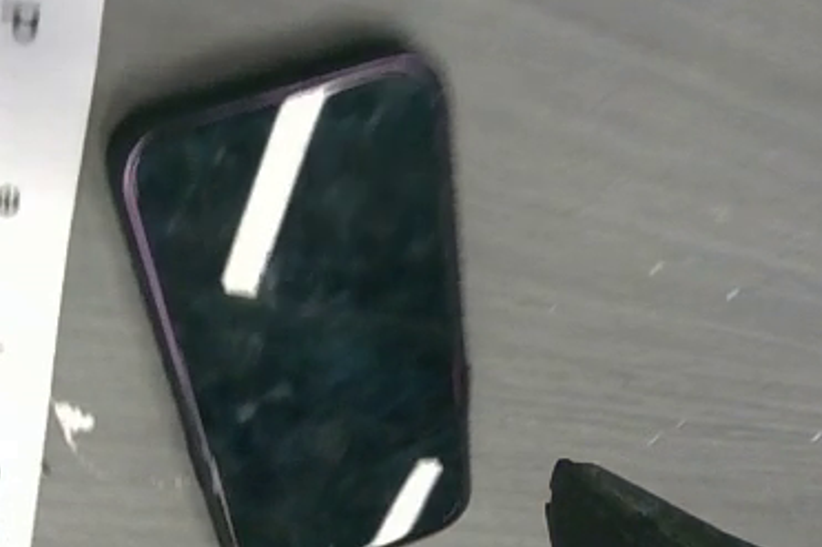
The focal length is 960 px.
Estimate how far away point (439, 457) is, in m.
0.272
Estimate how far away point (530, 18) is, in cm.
21.6
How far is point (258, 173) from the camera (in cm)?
20.7
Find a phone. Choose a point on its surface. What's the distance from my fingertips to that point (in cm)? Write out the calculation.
Where the fingertips would meet: pixel (263, 473), depth ≈ 14.9 cm
Phone: pixel (280, 173), depth ≈ 20.8 cm
Forward = object depth - fingertip depth = 20.8 - 14.9 = 5.9 cm
Right of the fingertips ≈ 0.2 cm
Down from the fingertips ≈ -5.8 cm
Distance = √(forward² + right² + down²) = √(5.9² + 0.2² + (-5.8)²) = 8.3 cm
